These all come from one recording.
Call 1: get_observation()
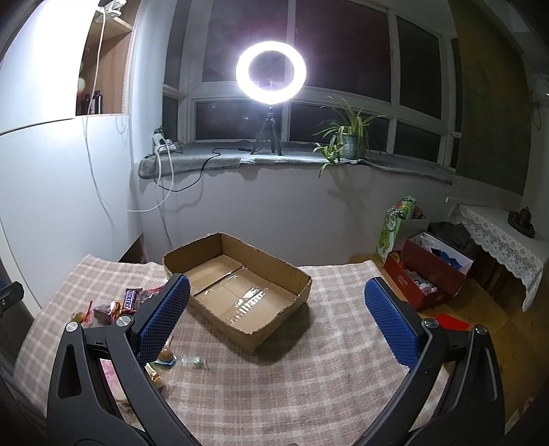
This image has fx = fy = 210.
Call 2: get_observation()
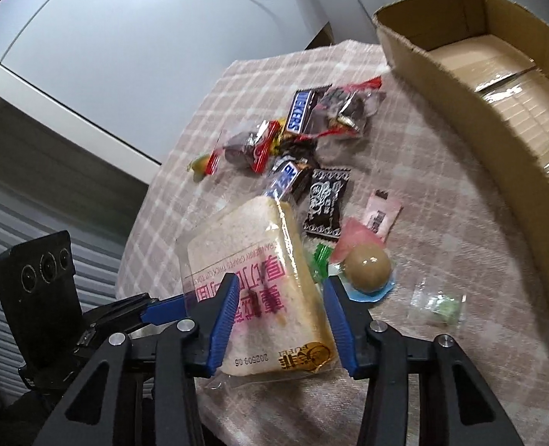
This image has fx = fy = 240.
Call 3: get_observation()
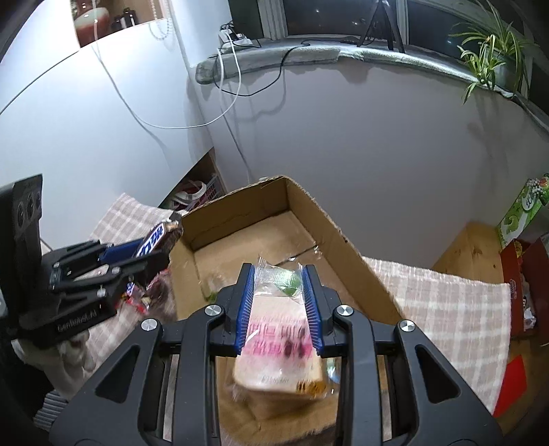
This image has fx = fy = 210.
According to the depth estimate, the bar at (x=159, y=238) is six inches from the camera.
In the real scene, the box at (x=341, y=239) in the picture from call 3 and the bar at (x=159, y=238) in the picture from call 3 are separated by seven inches, point to point.
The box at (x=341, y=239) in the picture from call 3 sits eight inches from the camera.
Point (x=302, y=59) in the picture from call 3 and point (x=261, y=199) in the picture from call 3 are fifteen inches apart.
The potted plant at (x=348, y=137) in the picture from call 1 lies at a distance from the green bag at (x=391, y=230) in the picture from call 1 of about eighteen inches.
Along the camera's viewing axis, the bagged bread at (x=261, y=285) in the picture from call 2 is five inches out.
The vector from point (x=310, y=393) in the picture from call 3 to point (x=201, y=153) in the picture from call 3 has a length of twenty-nine inches.
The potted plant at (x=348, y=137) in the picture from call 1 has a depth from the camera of twenty-eight inches.
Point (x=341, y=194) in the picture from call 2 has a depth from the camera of six inches.
